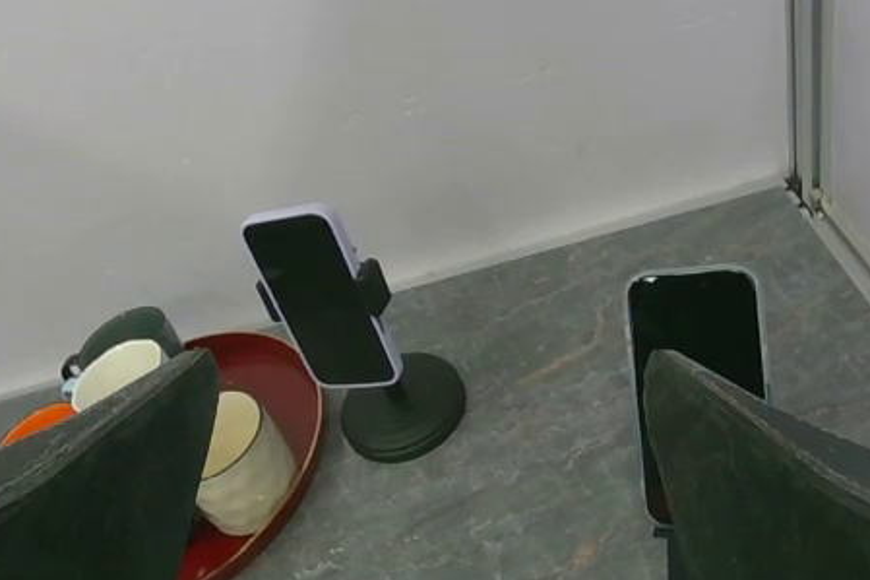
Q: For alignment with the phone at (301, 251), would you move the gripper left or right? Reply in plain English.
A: In this image, the phone at (301, 251) sits on the gripper's left.
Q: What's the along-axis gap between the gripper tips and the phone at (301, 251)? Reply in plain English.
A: Counting only the direction the gripper points, the phone at (301, 251) is ahead of the jaw tips by 10.0 inches.
